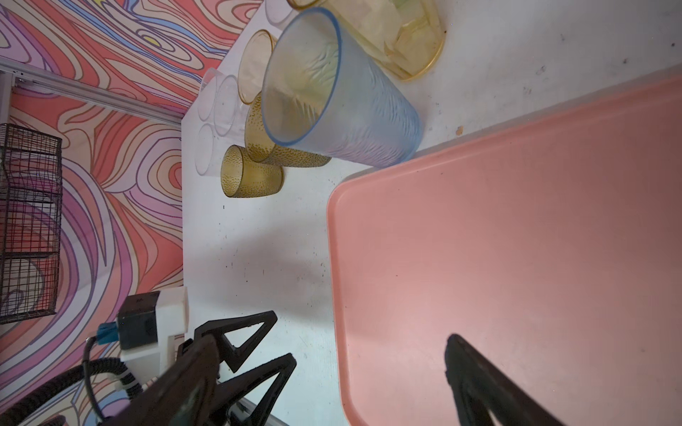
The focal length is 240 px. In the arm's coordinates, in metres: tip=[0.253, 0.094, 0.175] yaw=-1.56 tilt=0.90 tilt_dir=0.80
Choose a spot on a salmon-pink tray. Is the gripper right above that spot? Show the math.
Salmon-pink tray: pixel (512, 241)
Where the gripper would land: (452, 291)
Gap right in the picture ≈ 0.046 m
Gap up in the picture ≈ 0.041 m
Picture right, in the arm's axes = (cos(yaw), sin(yaw)) = (cos(-1.56), sin(-1.56)) = (0.011, -1.000)
Picture up, in the arm's axes = (-sin(yaw), cos(yaw)) = (1.000, 0.011)
Move = gap right × picture right + gap up × picture up = 0.046 × (0.011, -1.000) + 0.041 × (1.000, 0.011) = (0.042, -0.046) m
New position = tip + move = (0.253, 0.094) + (0.042, -0.046) = (0.295, 0.048) m
Distance to move = √(0.042² + (-0.046)²) = 0.062 m
Lined up (within 0.02 m)? 0.062 ≥ 0.02, so no
